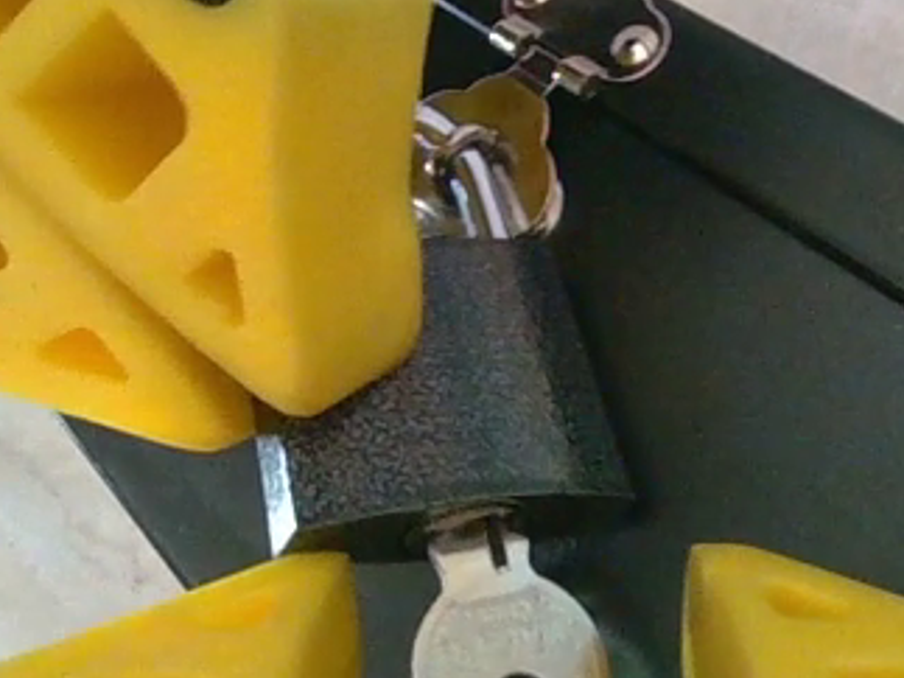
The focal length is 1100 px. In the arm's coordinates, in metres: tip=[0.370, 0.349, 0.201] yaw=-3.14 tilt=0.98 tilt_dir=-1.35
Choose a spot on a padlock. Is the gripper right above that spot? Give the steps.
Padlock: pixel (457, 393)
Where the gripper would land: (516, 609)
Offset right in the picture: about -0.002 m
Offset up in the picture: about 0.017 m
Picture right, in the arm's axes = (cos(yaw), sin(yaw)) = (cos(-3.14), sin(-3.14)) = (-1.000, -0.002)
Picture up, in the arm's axes = (-sin(yaw), cos(yaw)) = (0.002, -1.000)
Move = offset right * picture right + offset up * picture up = -0.002 * (-1.000, -0.002) + 0.017 * (0.002, -1.000) = (0.002, -0.017) m
New position = tip + move = (0.370, 0.349) + (0.002, -0.017) = (0.372, 0.332) m
Length of the move = sqrt(0.002^2 + (-0.017)^2) = 0.017 m
Lined up (within 0.02 m)? 0.017 < 0.02, so yes
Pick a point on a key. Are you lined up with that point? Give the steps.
Key: pixel (507, 662)
Where the gripper would land: (516, 609)
Offset right in the picture: about 0.000 m
Offset up in the picture: about -0.004 m
Picture right, in the arm's axes = (cos(yaw), sin(yaw)) = (cos(-3.14), sin(-3.14)) = (-1.000, -0.002)
Picture up, in the arm's axes = (-sin(yaw), cos(yaw)) = (0.002, -1.000)
Move = offset right * picture right + offset up * picture up = 0.000 * (-1.000, -0.002) + (-0.004) * (0.002, -1.000) = (0.000, 0.004) m
New position = tip + move = (0.370, 0.349) + (0.000, 0.004) = (0.370, 0.353) m
Length of the move = sqrt(0.000^2 + 0.004^2) = 0.004 m
Lined up (within 0.02 m)? 0.004 < 0.02, so yes
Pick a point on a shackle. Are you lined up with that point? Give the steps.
Shackle: pixel (471, 177)
Where the gripper would land: (516, 609)
Offset right in the picture: about -0.004 m
Offset up in the picture: about 0.043 m
Picture right, in the arm's axes = (cos(yaw), sin(yaw)) = (cos(-3.14), sin(-3.14)) = (-1.000, -0.002)
Picture up, in the arm's axes = (-sin(yaw), cos(yaw)) = (0.002, -1.000)
Move = offset right * picture right + offset up * picture up = -0.004 * (-1.000, -0.002) + 0.043 * (0.002, -1.000) = (0.004, -0.043) m
New position = tip + move = (0.370, 0.349) + (0.004, -0.043) = (0.374, 0.306) m
Length of the move = sqrt(0.004^2 + (-0.043)^2) = 0.043 m
Lined up (within 0.02 m)? 0.043 >= 0.02, so no
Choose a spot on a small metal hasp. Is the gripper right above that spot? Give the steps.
Small metal hasp: pixel (583, 23)
Where the gripper would land: (516, 609)
Offset right in the picture: about 0.008 m
Offset up in the picture: about 0.062 m
Picture right, in the arm's axes = (cos(yaw), sin(yaw)) = (cos(-3.14), sin(-3.14)) = (-1.000, -0.002)
Picture up, in the arm's axes = (-sin(yaw), cos(yaw)) = (0.002, -1.000)
Move = offset right * picture right + offset up * picture up = 0.008 * (-1.000, -0.002) + 0.062 * (0.002, -1.000) = (-0.008, -0.062) m
New position = tip + move = (0.370, 0.349) + (-0.008, -0.062) = (0.362, 0.287) m
Length of the move = sqrt((-0.008)^2 + (-0.062)^2) = 0.063 m
Lined up (within 0.02 m)? 0.063 >= 0.02, so no
